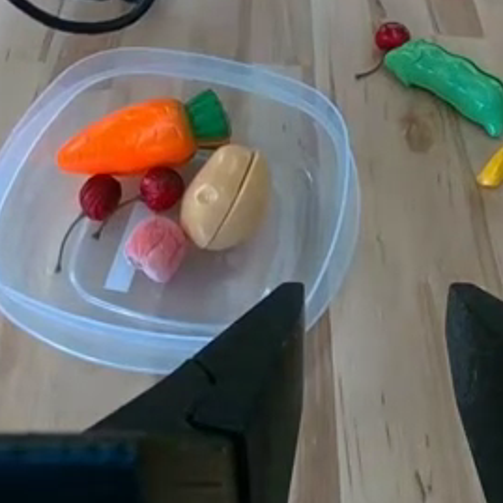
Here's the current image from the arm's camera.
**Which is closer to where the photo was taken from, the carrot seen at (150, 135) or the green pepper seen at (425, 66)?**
The carrot

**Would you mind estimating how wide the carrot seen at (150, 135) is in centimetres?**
Approx. 3.6 centimeters

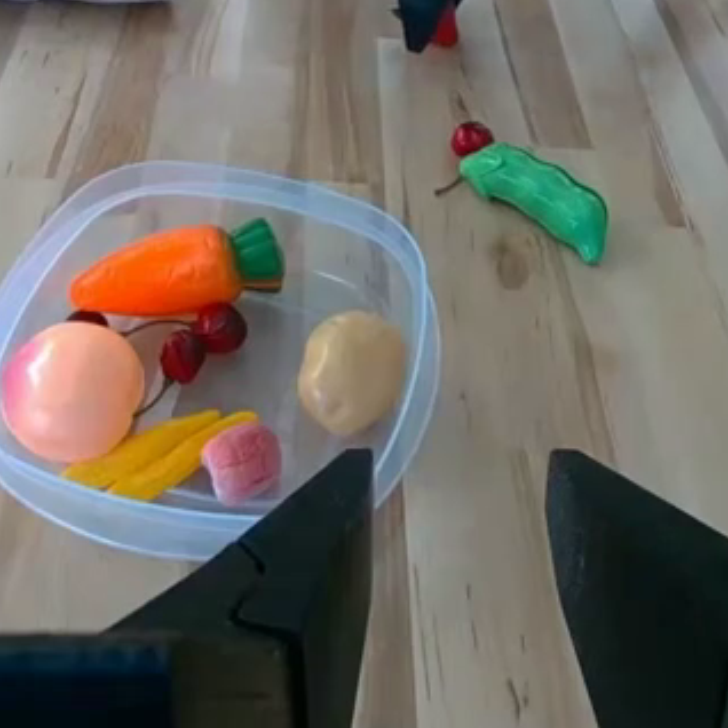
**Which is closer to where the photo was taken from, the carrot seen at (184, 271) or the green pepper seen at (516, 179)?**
The carrot

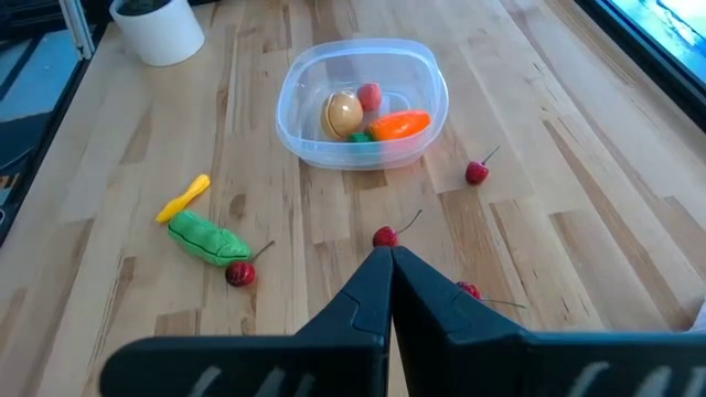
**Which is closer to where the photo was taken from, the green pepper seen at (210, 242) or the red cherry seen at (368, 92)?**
The green pepper

